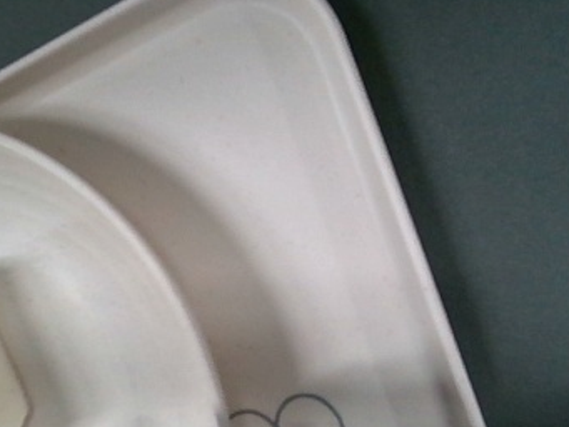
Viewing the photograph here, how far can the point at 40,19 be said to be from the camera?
20.3 cm

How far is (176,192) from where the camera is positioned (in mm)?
192

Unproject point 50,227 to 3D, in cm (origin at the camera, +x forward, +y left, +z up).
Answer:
(20.3, 7.5, -0.5)

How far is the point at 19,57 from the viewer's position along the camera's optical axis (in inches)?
8.09

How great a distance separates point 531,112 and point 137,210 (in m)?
0.11

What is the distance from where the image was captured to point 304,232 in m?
0.18

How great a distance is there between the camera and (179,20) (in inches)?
7.32

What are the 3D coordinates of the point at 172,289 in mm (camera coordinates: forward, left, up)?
(193, 34, -23)

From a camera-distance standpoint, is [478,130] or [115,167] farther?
[115,167]

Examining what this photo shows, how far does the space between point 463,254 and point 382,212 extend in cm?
2.4

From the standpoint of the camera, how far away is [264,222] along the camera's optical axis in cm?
18.5

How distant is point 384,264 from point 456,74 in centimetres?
5.3

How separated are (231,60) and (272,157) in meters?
0.03

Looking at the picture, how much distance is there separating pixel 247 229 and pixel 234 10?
0.06 m

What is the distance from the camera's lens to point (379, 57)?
17.8 cm

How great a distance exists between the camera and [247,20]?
180mm

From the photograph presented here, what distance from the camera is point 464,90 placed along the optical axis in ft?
0.57

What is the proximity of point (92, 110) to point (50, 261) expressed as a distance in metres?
0.05

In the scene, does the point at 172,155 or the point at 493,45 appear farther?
the point at 172,155

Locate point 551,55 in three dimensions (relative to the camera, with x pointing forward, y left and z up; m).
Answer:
(0.168, -0.065, 0.039)

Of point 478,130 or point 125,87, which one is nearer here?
point 478,130
